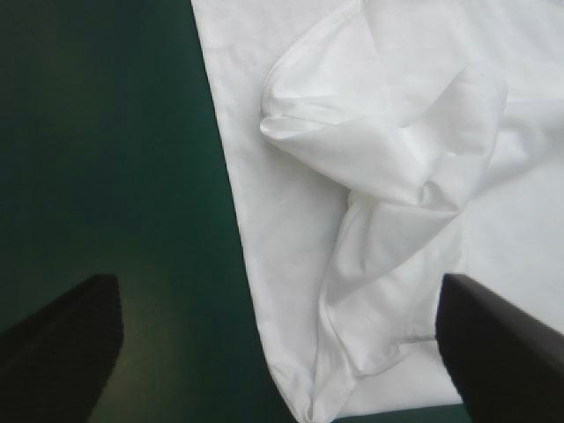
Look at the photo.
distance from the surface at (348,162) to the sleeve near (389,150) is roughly 2.4 cm
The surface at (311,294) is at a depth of 27.5 cm.
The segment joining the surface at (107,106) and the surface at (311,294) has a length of 18.6 cm.
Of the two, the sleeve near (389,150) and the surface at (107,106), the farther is the surface at (107,106).
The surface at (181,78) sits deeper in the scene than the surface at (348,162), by 4.2 cm.
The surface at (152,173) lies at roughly 29.1 cm from the camera.
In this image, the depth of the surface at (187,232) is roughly 28.4 cm.
